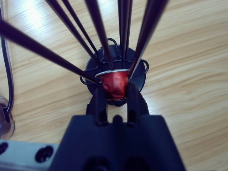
Input: Seen from the camera, which is farther off, the spot at 223,149 or the spot at 17,53?
Output: The spot at 17,53.
Input: Seen from the camera, which is farther off, the red capsule at 115,83 or the spot at 62,126?
Output: The spot at 62,126.
Input: Tell me how far into the scene the spot at 51,67 sits, measured from the camera. Roughly is fine.
Output: 21 centimetres.
Input: The spot at 205,114 — depth? Roughly is fine.
Output: 19 centimetres.
Input: Length of the straight line joining the spot at 62,126 and the red capsule at 115,83? Roughly is fine.
Output: 16 centimetres.
Input: Distance of the spot at 31,124 from camera < 47 centimetres? Yes or no?
Output: Yes.
